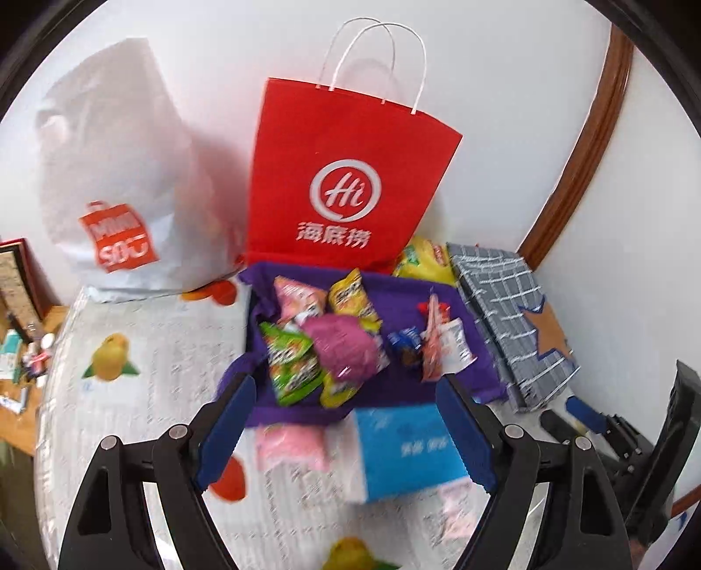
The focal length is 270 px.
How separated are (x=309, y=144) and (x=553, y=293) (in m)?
0.69

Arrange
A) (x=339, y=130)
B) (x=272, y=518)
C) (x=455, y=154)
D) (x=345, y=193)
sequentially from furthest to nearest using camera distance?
(x=455, y=154) → (x=345, y=193) → (x=339, y=130) → (x=272, y=518)

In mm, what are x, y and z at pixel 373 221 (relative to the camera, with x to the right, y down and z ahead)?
(37, -108, 338)

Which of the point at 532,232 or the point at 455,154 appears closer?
the point at 455,154

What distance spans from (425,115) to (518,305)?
408 millimetres

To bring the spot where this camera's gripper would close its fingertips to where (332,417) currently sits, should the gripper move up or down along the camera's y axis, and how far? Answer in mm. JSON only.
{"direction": "down", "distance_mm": 75}

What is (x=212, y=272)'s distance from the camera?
1.080 feet

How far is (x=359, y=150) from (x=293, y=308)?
7.73 inches

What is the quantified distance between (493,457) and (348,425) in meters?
0.19

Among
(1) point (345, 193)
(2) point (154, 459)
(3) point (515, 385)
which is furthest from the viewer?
(3) point (515, 385)

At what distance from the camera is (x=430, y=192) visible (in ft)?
1.02

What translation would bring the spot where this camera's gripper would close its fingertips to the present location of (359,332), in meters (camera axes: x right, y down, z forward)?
(0.014, -0.007, 0.141)

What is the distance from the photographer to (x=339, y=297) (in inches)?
13.55

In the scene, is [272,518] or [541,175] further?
[541,175]

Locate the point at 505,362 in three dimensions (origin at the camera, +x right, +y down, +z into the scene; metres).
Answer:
(0.250, 0.090, 0.363)

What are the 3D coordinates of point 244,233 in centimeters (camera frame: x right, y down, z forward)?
(-16.1, -11.4, 39.8)

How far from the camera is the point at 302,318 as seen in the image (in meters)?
0.29

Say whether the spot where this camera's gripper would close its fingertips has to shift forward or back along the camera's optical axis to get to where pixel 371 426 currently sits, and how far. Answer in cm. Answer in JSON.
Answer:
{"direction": "forward", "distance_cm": 8.7}

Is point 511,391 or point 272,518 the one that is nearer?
point 272,518

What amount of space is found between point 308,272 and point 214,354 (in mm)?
168

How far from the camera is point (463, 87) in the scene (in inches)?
11.95

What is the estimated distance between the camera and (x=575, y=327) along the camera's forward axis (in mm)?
499

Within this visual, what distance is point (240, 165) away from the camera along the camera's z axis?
1.130ft

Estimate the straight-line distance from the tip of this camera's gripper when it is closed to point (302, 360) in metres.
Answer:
0.14

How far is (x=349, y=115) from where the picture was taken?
0.23 m

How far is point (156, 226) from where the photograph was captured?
22.0 centimetres

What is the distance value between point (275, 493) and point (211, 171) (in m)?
0.43
